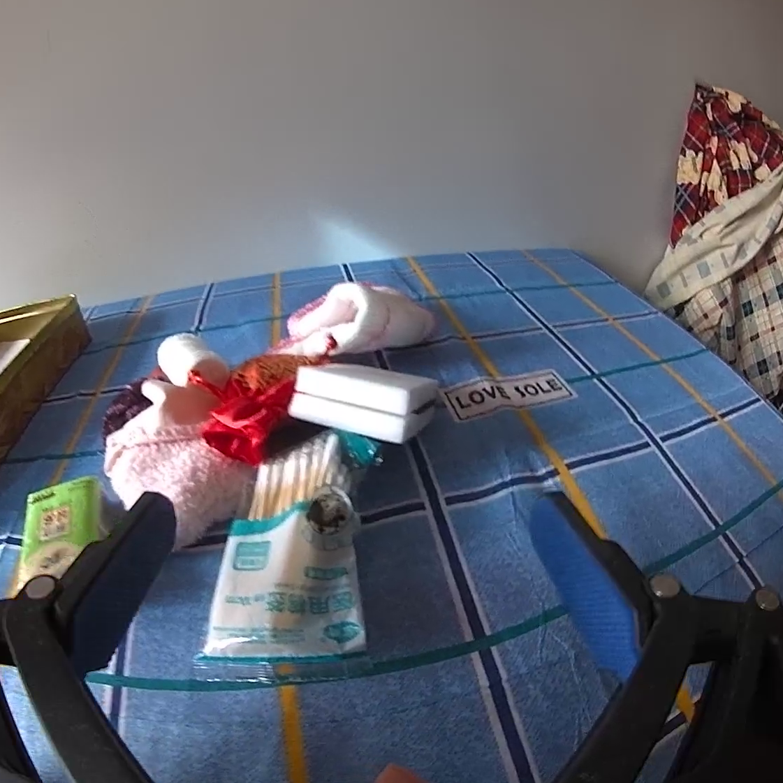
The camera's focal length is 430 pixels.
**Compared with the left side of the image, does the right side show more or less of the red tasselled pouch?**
less

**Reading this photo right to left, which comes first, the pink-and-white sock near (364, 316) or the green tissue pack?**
the pink-and-white sock

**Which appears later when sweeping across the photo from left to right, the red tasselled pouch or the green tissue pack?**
the red tasselled pouch

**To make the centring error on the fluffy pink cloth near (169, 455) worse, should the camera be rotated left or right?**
right

